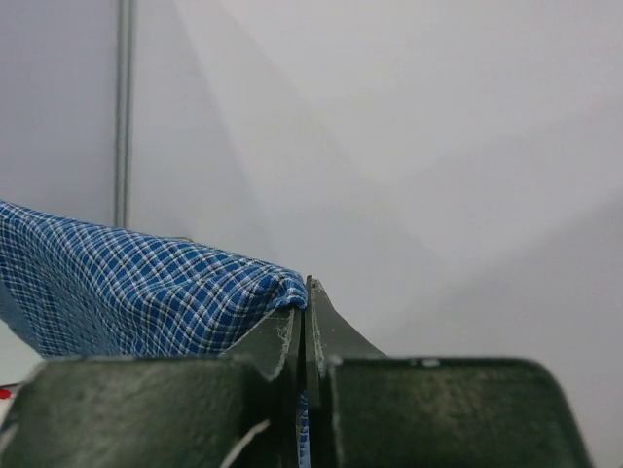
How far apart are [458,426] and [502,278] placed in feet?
2.198

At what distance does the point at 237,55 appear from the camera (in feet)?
2.447

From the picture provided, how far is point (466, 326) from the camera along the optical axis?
67.7 centimetres

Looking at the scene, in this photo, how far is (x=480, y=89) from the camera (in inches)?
22.12

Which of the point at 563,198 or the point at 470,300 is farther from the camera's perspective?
the point at 470,300

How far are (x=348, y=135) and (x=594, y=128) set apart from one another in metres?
0.360

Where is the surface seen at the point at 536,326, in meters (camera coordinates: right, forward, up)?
(0.373, 0.620, -0.150)

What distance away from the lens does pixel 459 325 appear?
0.683m

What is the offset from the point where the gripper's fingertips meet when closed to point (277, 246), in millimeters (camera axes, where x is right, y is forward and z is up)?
(-67, 675, -3)

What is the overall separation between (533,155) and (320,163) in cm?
35.2

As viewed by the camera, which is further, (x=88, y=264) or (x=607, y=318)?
(x=607, y=318)

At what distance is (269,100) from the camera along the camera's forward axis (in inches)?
29.12

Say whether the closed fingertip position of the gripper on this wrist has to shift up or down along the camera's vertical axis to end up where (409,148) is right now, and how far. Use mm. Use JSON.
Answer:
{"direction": "up", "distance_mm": 165}

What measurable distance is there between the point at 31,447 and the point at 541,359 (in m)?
0.753

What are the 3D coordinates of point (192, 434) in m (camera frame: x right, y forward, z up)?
(-0.009, 0.029, -0.016)

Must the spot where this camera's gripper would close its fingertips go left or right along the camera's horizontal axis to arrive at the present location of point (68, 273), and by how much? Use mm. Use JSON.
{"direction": "left", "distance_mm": 106}

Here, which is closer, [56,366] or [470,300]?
[56,366]

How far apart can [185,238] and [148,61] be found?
41.5cm

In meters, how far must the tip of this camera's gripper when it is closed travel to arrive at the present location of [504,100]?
0.537

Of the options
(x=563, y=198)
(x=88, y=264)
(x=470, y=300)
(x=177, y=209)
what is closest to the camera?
(x=88, y=264)

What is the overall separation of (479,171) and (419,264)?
19.2cm

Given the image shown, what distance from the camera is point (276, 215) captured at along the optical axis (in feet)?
2.633

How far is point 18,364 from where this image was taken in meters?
0.727

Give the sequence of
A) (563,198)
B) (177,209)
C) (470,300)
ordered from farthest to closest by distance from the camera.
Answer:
1. (177,209)
2. (470,300)
3. (563,198)

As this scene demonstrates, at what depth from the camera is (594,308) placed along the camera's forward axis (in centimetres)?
57.0

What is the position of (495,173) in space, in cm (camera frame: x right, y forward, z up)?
(28.6, 58.2, 9.5)

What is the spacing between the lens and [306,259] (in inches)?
31.44
